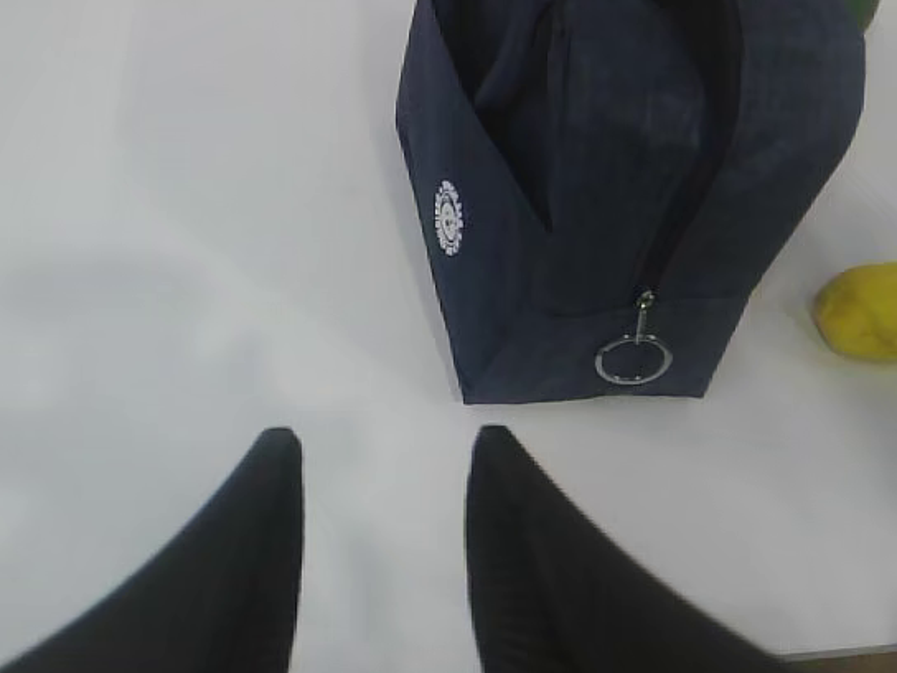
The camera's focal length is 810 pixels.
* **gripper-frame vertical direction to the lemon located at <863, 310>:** down
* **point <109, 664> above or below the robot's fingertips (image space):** below
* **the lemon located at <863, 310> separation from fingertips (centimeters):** 34.7
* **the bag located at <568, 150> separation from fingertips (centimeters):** 17.4
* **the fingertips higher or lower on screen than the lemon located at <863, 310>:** lower
